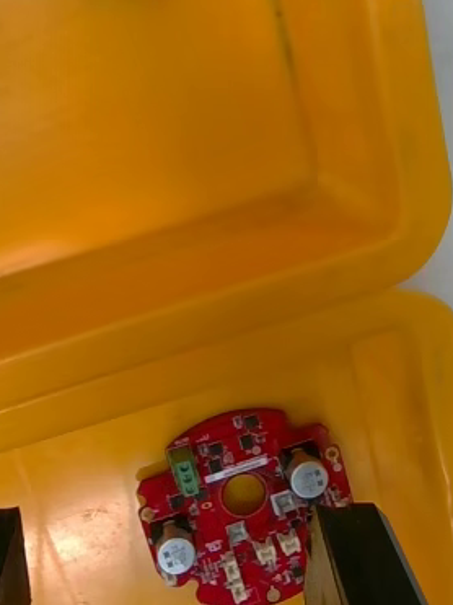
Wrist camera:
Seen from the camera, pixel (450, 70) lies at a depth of 24.9 centimetres.
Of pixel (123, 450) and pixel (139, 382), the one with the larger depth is pixel (123, 450).
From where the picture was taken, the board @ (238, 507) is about 29.7 centimetres away.
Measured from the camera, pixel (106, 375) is 19.5 centimetres away.
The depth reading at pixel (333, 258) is 19.6 centimetres.
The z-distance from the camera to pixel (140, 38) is 22.0 centimetres.
